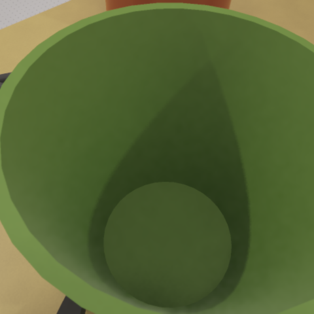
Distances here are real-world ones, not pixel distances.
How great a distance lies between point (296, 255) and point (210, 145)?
0.059 meters

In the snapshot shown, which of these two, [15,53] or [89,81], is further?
[15,53]

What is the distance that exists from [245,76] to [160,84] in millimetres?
29

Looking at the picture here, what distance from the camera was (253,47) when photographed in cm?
9.4

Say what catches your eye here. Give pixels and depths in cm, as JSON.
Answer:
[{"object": "cup", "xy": [186, 165], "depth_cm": 14.1}]

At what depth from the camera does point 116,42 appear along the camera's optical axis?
93 millimetres

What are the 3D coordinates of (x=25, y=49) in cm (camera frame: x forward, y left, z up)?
(20.6, 8.7, 7.1)

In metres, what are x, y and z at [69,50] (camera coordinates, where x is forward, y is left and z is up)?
(0.084, 0.023, 0.029)

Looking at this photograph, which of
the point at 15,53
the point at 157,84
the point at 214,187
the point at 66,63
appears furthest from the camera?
the point at 15,53

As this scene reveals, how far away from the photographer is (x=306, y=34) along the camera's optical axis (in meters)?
0.235

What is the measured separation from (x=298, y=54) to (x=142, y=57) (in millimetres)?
47

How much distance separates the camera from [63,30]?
8.2cm

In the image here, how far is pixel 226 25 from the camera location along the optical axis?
0.093 metres

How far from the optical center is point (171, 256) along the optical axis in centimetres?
13.0

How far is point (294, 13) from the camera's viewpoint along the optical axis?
25.1 cm

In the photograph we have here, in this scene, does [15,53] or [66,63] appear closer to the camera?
[66,63]

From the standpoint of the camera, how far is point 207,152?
0.131 m

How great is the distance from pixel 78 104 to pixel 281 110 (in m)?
0.064
